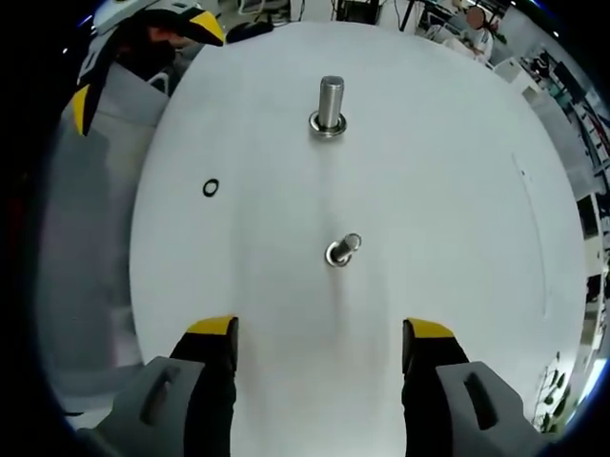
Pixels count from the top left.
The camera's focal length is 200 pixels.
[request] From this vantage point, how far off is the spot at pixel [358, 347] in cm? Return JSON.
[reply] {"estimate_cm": 14.0}
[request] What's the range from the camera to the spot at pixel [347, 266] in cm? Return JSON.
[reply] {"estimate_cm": 15.5}
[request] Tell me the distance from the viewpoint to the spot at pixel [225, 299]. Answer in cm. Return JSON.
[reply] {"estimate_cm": 14.8}
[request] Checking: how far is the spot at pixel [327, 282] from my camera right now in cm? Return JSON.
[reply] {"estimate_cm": 15.2}
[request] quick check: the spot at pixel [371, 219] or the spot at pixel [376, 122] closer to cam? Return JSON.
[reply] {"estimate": "spot at pixel [371, 219]"}
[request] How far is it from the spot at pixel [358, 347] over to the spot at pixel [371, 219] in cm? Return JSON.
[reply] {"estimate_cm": 10.6}
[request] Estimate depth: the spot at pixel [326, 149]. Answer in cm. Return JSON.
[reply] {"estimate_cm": 18.1}
